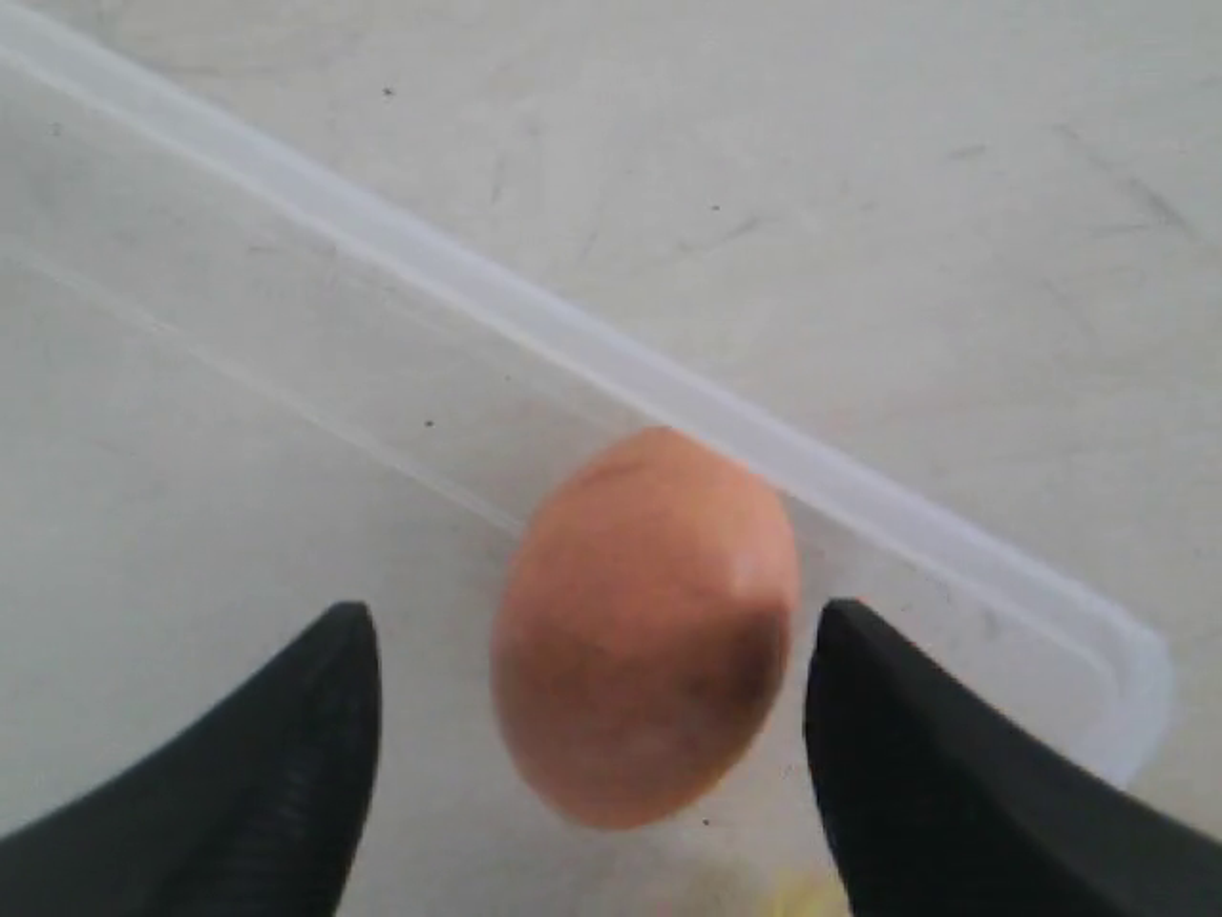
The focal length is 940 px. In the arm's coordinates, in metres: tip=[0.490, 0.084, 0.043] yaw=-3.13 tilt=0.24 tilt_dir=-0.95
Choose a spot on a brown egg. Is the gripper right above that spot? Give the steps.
Brown egg: pixel (642, 621)
Where the gripper would land: (604, 670)
Error right in the picture ≈ 0.005 m
Error up in the picture ≈ 0.008 m
Picture right, in the arm's axes = (cos(yaw), sin(yaw)) = (cos(-3.13), sin(-3.13)) = (-1.000, -0.012)
Picture up, in the arm's axes = (-sin(yaw), cos(yaw)) = (0.012, -1.000)
Move = error right * picture right + error up * picture up = 0.005 * (-1.000, -0.012) + 0.008 * (0.012, -1.000) = (-0.005, -0.008) m
Target = tip + move = (0.490, 0.084) + (-0.005, -0.008) = (0.485, 0.076) m
Length of the move = sqrt((-0.005)^2 + (-0.008)^2) = 0.009 m
Lined up (within 0.02 m)? 0.009 < 0.02, so yes
